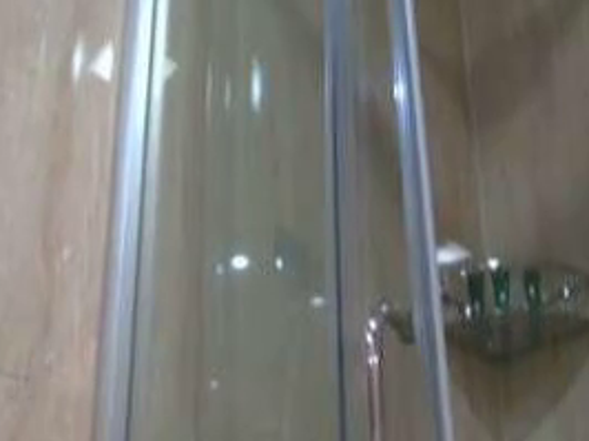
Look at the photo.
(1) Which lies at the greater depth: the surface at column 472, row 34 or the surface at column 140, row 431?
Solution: surface at column 472, row 34
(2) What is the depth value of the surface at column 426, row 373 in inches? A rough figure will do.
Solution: 23
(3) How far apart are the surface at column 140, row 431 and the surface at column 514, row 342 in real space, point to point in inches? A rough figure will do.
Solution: 35
